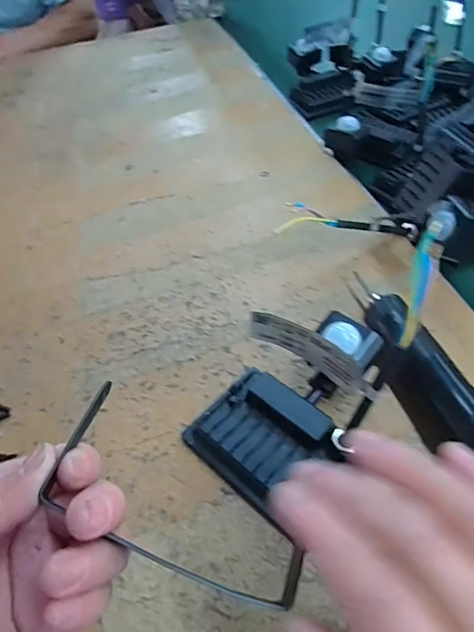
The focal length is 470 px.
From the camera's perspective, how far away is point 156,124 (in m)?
0.614

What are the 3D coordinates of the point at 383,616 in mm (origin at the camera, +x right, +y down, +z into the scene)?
(42, 85, 133)

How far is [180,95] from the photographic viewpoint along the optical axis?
26.00 inches

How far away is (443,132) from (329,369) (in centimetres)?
29.4

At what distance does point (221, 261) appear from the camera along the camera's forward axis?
0.433 meters

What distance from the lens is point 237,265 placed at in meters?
0.427

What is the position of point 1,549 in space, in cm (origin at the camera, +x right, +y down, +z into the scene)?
(-9.0, 8.9, 17.8)

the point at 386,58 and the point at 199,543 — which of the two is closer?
the point at 199,543

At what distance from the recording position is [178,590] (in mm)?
259

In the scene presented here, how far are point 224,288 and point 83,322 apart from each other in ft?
0.400

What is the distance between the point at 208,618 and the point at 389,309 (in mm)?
228

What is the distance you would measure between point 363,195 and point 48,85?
0.518 m

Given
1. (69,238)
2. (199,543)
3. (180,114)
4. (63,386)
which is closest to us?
(199,543)

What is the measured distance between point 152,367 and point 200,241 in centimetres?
14.5

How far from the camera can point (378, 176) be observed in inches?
20.32

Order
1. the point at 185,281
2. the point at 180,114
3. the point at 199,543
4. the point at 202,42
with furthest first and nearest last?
the point at 202,42 → the point at 180,114 → the point at 185,281 → the point at 199,543

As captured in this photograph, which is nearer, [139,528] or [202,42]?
[139,528]

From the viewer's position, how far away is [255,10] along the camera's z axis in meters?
0.951

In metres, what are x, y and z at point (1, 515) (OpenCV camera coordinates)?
(-0.079, 0.067, 0.157)

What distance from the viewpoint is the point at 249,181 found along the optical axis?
50.5 cm

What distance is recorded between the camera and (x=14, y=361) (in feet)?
1.213

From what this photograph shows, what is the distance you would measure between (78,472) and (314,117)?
59.7 centimetres

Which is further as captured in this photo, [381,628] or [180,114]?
[180,114]
